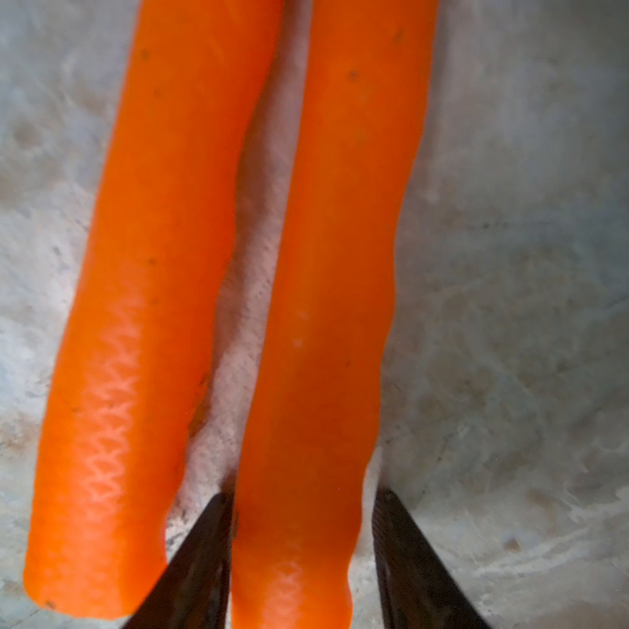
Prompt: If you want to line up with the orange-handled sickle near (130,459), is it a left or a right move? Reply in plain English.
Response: To center on the orange-handled sickle near (130,459), the arm must translate left.

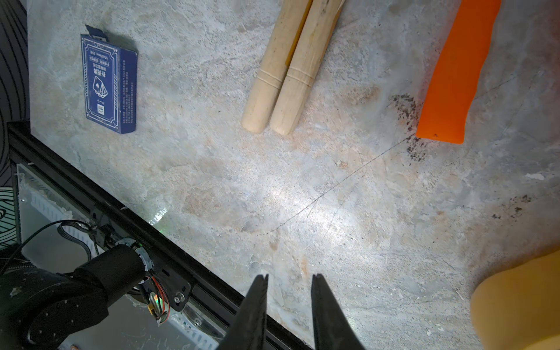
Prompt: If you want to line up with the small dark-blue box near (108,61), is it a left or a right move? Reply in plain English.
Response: To center on the small dark-blue box near (108,61), the arm must translate left.

